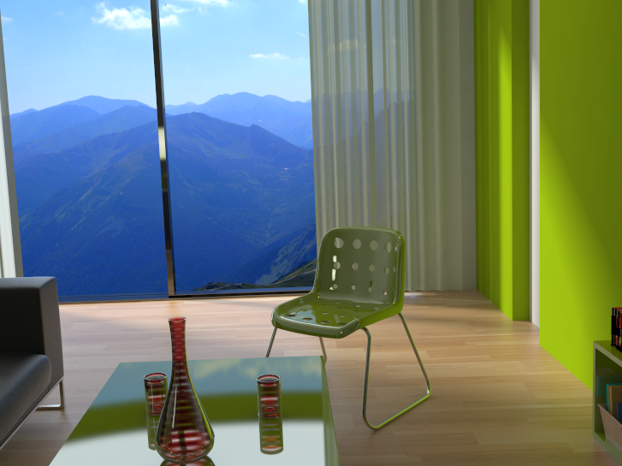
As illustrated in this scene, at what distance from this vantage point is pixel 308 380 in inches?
107

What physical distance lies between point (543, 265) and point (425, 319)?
95 cm

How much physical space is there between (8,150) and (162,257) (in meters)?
6.52

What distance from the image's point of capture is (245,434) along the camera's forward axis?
227 centimetres

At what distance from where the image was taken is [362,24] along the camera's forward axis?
516cm

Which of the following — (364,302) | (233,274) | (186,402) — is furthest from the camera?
(233,274)

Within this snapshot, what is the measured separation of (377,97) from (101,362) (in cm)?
257

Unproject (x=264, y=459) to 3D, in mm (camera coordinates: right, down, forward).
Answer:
(-128, 624, 2096)

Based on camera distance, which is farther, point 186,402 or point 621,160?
point 621,160

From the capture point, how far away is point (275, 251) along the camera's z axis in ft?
38.7

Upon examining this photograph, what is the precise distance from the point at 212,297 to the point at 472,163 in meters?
2.11

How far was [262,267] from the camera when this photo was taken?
38.8ft

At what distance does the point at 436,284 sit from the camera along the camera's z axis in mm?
5471

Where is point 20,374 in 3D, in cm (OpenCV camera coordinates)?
(-112, 55, 288)

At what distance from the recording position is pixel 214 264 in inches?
464

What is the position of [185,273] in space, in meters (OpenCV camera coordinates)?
(-1.96, 0.63, 11.75)

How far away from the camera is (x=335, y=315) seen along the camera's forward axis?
3377 millimetres

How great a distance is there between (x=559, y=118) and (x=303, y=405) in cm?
210

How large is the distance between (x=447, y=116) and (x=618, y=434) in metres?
2.90

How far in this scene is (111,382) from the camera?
2750 millimetres

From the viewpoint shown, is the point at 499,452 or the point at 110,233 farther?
the point at 110,233

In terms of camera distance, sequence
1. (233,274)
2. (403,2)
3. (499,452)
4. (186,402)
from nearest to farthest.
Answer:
(186,402) < (499,452) < (403,2) < (233,274)

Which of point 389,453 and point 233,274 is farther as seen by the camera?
point 233,274
